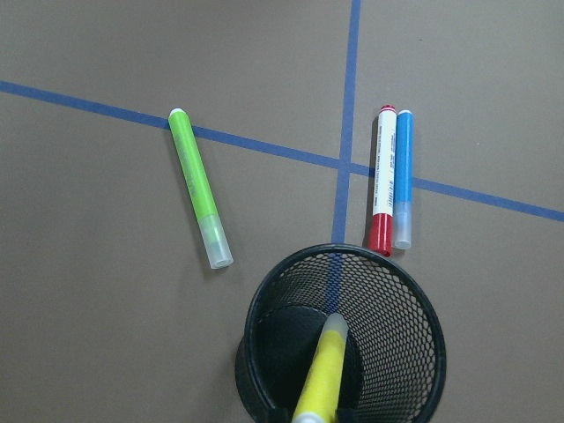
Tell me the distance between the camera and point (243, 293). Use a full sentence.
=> The distance from the camera to point (243, 293) comes out to 0.278 m.
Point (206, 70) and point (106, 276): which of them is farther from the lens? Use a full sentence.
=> Between point (106, 276) and point (206, 70), the one that lies farther from the camera is point (206, 70).
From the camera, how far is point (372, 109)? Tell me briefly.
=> Point (372, 109) lies at roughly 0.377 m from the camera.
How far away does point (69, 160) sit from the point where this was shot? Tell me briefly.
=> Point (69, 160) is at a depth of 0.299 m.
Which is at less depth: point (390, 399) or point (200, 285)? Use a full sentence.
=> Of point (390, 399) and point (200, 285), the lower depth value goes to point (390, 399).
